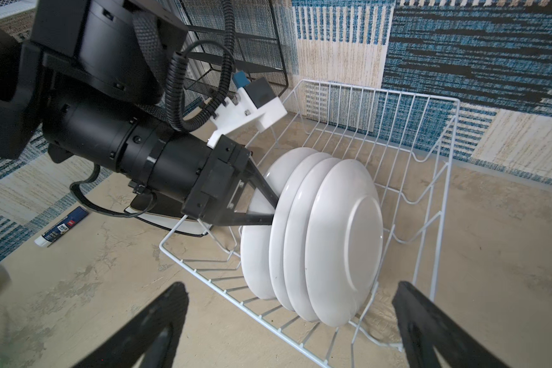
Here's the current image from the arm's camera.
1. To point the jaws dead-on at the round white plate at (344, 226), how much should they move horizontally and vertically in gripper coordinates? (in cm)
5.8 cm to the right, then 6.0 cm down.
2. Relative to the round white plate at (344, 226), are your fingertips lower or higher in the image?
Lower.
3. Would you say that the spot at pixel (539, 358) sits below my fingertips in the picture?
Yes.
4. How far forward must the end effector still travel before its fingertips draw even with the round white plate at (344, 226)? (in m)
0.116 m.
